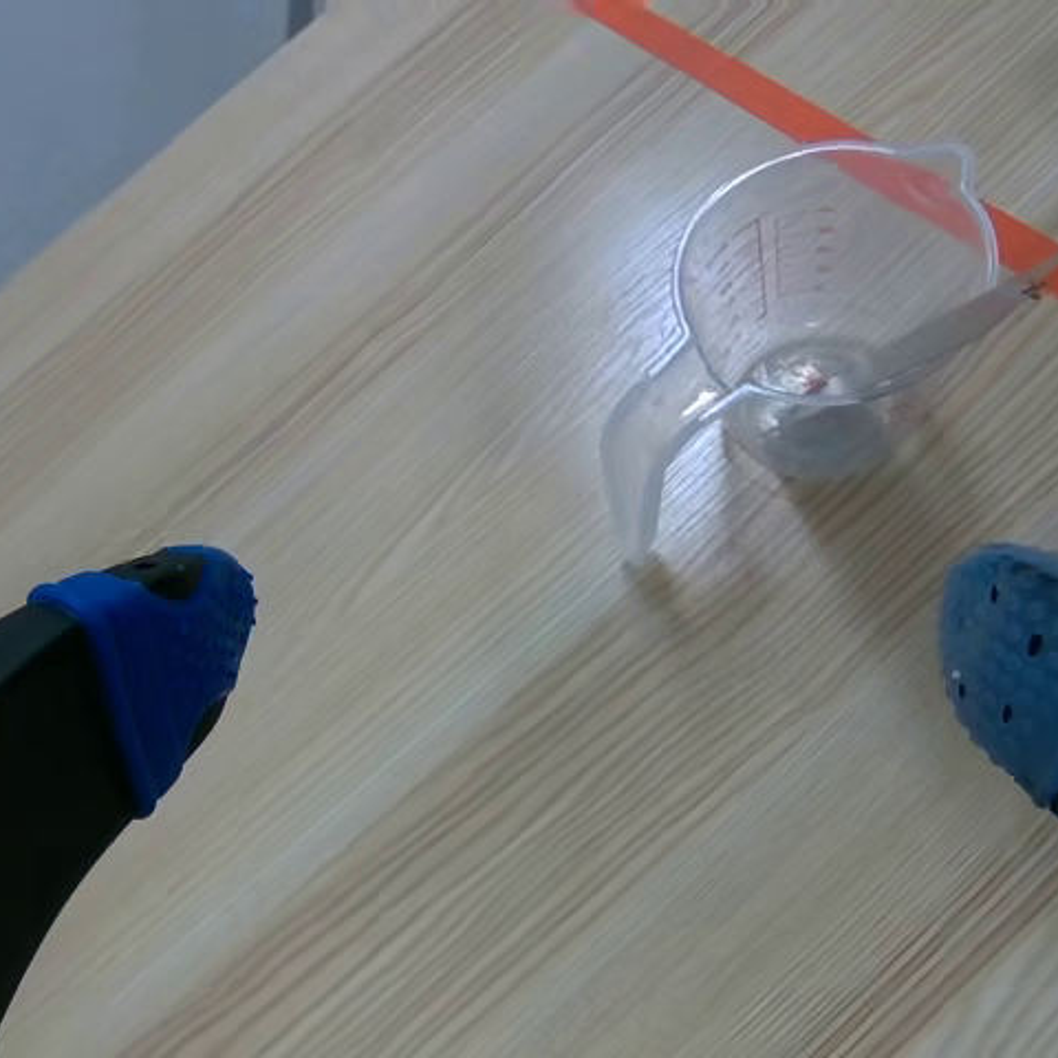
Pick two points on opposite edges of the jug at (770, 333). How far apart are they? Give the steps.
Physical span ≈ 11.0 cm
Edge pixels: (633, 388), (994, 245)
Span in the image = √((994 - 633)² + (388 - 245)²) = 388 px
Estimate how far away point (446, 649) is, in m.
0.343
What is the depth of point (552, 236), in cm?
40.3
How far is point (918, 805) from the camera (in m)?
0.278
